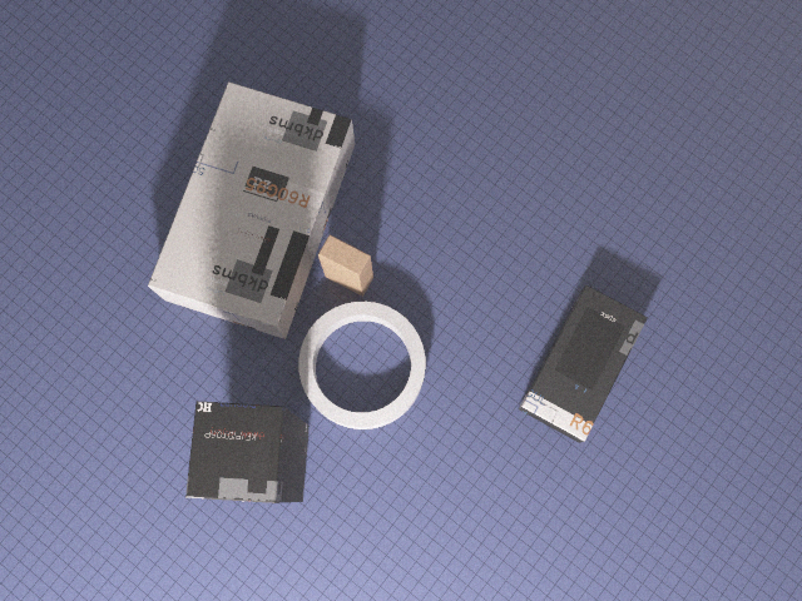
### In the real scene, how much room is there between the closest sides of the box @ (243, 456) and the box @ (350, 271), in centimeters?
11.2 centimetres

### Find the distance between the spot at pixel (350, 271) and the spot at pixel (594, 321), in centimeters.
19.5 centimetres

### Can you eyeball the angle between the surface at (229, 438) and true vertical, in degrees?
90 deg

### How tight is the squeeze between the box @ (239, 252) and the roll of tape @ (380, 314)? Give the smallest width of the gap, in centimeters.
1.8 centimetres

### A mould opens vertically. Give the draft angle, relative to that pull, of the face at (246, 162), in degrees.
90 deg

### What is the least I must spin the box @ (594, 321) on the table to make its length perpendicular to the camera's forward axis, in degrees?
61 deg

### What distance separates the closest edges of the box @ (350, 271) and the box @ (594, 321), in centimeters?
15.1 centimetres

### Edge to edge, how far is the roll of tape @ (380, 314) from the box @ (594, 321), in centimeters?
7.8 centimetres

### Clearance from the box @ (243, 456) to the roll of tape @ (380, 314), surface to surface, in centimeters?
1.3 centimetres

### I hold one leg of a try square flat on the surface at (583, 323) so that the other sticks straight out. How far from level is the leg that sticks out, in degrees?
90 deg

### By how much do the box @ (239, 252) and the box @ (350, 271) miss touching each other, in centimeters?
1.4 centimetres

